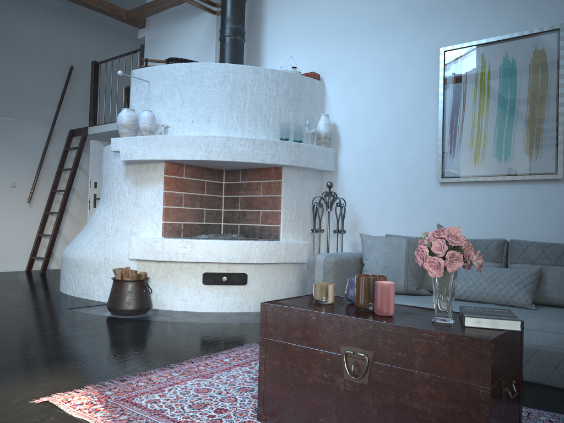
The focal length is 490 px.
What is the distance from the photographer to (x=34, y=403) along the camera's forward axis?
7.03 ft

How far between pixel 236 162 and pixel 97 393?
103 inches

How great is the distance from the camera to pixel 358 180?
189 inches

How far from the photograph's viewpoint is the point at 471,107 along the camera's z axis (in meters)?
4.12

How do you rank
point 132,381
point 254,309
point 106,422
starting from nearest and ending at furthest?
1. point 106,422
2. point 132,381
3. point 254,309

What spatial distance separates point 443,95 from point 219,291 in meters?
2.66

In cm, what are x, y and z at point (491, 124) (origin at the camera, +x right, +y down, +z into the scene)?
(172, -72, 402)

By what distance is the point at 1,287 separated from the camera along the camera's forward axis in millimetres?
5582

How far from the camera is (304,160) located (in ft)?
15.3

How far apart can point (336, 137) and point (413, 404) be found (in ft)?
11.9

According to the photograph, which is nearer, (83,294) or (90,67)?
(83,294)

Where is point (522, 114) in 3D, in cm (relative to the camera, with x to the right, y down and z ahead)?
(191, -77, 387)

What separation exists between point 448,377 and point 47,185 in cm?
743

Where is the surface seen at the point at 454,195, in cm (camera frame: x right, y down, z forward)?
(149, -14, 422)

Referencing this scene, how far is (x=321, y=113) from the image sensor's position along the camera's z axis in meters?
5.06

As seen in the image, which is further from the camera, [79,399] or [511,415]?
[79,399]

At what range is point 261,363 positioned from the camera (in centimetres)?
202

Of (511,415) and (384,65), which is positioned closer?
(511,415)

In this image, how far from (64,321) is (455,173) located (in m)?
3.43

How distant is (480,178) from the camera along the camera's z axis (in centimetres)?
405

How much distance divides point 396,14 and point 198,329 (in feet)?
11.1

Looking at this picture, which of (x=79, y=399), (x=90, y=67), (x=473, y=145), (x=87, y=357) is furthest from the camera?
(x=90, y=67)

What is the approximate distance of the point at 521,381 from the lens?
70.0 inches
